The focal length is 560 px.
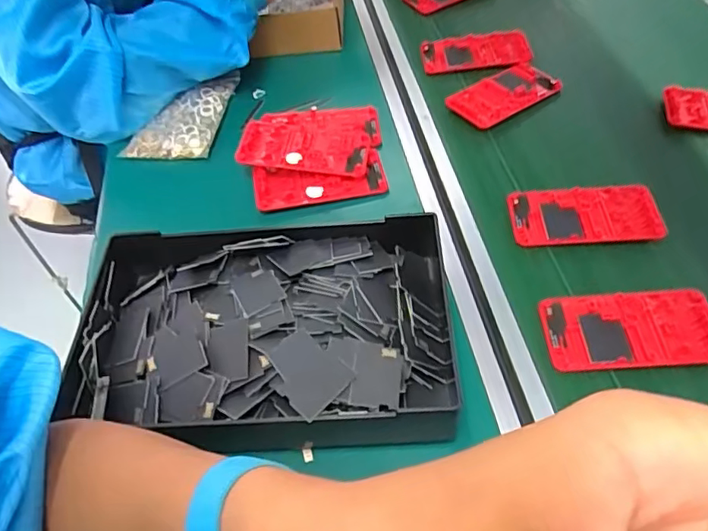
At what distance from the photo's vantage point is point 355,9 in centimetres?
76.7

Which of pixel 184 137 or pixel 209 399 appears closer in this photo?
pixel 209 399

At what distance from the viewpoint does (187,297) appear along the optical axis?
42.0 centimetres

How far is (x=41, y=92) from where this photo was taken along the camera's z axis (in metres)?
0.55

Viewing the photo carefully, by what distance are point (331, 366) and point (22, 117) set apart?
24.17 inches

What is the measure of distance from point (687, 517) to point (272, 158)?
1.512ft

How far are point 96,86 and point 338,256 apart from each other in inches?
12.85

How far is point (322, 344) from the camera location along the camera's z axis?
14.54 inches

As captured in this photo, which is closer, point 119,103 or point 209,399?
point 209,399

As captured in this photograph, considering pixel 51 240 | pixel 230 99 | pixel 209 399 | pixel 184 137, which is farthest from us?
pixel 51 240

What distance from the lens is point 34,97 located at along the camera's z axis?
54.9 centimetres

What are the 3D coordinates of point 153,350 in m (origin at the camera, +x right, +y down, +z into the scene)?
(-0.134, 0.057, 0.376)

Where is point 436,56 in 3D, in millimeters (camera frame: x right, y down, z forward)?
(97, -244, 653)

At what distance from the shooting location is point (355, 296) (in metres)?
0.39

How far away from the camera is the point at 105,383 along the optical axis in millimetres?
364

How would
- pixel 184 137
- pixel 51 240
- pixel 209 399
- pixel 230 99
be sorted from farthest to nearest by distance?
pixel 51 240 > pixel 230 99 > pixel 184 137 > pixel 209 399

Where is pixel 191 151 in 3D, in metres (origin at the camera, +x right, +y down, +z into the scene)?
(-0.165, -0.116, 0.571)

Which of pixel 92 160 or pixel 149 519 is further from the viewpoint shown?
pixel 92 160

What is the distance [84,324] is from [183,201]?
261 millimetres

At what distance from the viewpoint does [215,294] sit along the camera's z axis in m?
0.41

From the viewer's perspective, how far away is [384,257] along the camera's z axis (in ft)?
1.39

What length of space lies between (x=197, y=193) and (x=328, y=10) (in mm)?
275

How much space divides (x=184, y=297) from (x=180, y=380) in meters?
0.08
